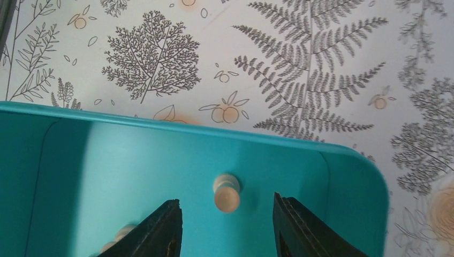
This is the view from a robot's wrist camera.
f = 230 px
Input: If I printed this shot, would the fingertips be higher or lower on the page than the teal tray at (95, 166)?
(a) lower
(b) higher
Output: a
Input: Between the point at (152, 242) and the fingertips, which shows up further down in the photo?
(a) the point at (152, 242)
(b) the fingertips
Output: a
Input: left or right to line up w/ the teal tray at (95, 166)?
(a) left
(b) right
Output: a
